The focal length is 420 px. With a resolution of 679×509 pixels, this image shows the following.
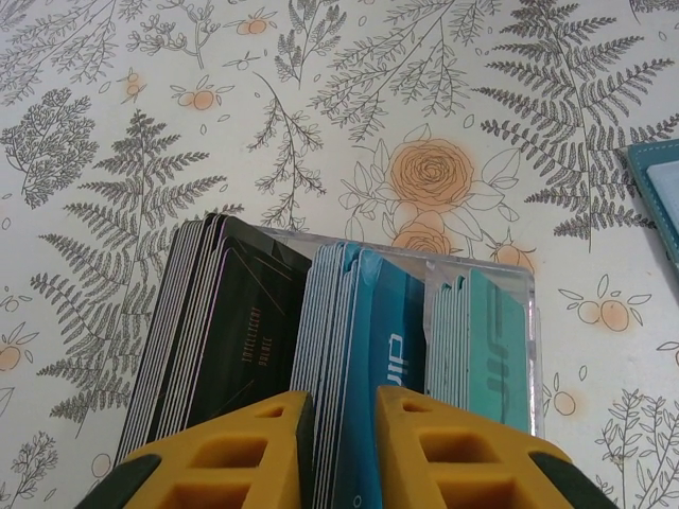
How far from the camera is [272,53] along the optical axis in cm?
23.6

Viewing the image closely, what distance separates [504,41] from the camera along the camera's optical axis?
0.23 m

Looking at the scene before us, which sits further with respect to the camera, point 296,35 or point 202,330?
point 296,35

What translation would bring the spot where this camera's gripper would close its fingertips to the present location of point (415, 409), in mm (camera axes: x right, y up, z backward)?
(14, 5, 12)

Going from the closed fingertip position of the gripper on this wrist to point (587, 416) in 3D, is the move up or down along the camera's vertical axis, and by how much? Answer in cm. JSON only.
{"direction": "down", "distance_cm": 2.7}

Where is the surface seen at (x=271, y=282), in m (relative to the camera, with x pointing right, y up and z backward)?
(-0.018, -0.008, -0.120)

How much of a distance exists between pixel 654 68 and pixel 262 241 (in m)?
0.23

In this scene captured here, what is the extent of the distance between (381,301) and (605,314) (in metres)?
0.11

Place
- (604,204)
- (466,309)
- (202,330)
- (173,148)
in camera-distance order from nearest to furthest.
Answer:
(202,330) < (466,309) < (604,204) < (173,148)

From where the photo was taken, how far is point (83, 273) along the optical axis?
19.7cm

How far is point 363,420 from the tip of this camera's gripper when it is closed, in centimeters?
2.0

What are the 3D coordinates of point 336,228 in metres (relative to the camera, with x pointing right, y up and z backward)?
(0.001, 0.012, -0.195)

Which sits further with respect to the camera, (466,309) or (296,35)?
(296,35)

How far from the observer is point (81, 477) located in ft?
0.54

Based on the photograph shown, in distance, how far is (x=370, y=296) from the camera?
4.71 inches

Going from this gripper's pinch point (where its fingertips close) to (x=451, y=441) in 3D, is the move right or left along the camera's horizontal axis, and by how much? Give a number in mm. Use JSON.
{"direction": "right", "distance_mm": 18}

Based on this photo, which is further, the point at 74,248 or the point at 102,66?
the point at 102,66

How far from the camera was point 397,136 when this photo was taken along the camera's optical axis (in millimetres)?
210

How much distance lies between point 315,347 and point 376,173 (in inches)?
4.58

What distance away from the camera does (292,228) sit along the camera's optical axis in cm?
19.7

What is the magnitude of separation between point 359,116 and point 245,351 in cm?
14.8

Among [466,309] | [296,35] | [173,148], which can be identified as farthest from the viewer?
[296,35]

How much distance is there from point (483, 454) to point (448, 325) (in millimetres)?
57

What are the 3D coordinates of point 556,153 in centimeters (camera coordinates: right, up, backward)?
(10.7, 4.9, -19.9)

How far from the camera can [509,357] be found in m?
0.14

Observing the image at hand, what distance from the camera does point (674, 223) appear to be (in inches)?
6.90
